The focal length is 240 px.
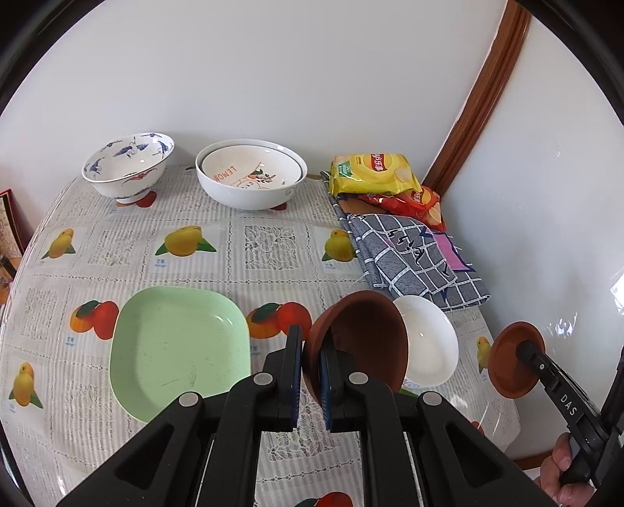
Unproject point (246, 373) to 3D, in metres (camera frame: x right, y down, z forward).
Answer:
(-0.058, 0.097, 0.207)

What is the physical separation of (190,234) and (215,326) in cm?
15.3

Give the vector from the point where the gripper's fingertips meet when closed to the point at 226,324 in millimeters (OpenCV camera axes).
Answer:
(-88, 23, 114)

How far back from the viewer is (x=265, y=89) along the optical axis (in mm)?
364

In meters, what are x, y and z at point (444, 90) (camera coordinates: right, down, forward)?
(0.343, -0.457, 0.401)

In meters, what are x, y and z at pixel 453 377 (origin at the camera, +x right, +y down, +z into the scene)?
(0.226, 0.165, 0.296)

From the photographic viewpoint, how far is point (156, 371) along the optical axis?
0.634 feet

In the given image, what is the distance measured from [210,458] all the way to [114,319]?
27.6cm

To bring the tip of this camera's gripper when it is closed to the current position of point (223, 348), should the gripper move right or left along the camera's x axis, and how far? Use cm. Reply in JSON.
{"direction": "left", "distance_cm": 8.9}

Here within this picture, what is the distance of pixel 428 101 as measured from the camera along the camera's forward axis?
1.413ft

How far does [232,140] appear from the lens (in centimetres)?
40.9

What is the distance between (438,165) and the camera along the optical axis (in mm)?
578

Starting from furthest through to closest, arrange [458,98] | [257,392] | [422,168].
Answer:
[422,168] → [458,98] → [257,392]

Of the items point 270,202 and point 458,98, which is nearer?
point 270,202

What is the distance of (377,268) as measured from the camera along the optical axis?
1.133 ft

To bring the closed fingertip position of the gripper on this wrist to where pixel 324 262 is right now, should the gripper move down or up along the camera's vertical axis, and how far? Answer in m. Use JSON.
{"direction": "up", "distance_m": 0.048}

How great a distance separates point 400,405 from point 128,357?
0.811 feet

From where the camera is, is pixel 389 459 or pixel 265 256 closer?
pixel 389 459

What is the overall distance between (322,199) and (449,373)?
38.6 centimetres

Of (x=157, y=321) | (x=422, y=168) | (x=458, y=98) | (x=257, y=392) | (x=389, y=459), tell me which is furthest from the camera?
(x=422, y=168)

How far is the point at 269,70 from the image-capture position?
0.333 metres

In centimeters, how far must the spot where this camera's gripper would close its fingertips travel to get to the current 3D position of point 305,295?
18.9

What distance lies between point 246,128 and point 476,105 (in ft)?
1.939

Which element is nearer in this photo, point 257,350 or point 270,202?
point 257,350

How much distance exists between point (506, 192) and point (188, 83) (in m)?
0.744

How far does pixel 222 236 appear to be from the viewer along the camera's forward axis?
33.6 centimetres

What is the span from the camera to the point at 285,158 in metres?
0.433
